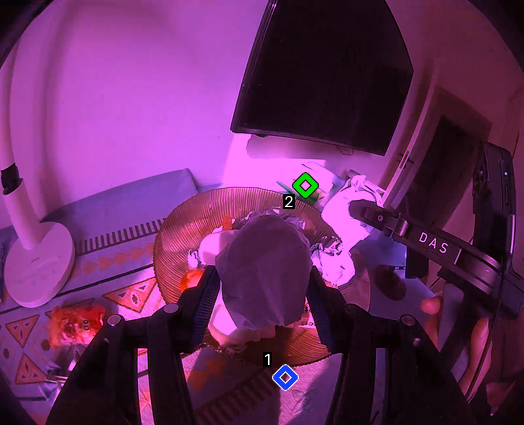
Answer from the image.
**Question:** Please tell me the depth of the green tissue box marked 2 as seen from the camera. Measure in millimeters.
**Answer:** 492 mm

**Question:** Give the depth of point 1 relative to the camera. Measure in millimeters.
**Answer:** 173 mm

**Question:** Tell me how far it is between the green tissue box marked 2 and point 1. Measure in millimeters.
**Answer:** 421 mm

